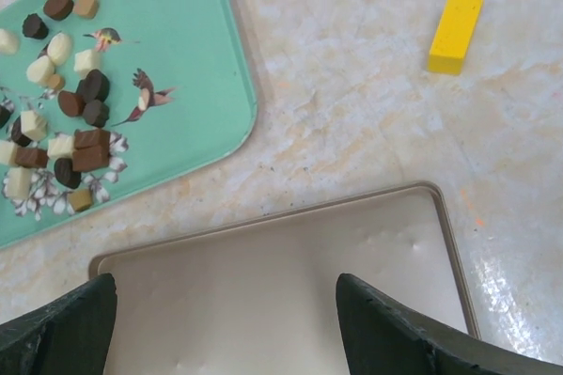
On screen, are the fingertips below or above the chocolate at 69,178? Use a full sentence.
In the photo, the fingertips are below the chocolate at 69,178.
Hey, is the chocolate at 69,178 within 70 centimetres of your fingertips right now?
yep
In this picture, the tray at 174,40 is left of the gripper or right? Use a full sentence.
The tray at 174,40 is positioned to the gripper's left.
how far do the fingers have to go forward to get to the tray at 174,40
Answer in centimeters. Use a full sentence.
In the pointing direction, the distance still to close between the jaws and the tray at 174,40 is 33.7 centimetres.
